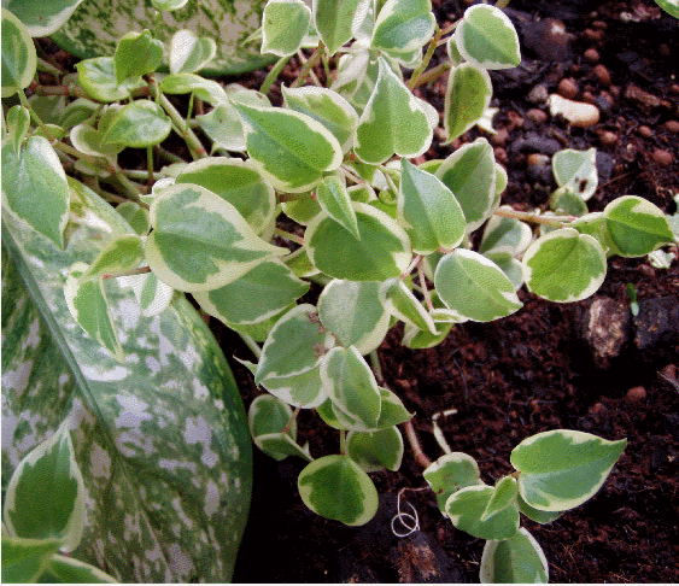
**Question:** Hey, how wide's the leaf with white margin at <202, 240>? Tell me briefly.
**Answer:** Best guess: 1.3 inches.

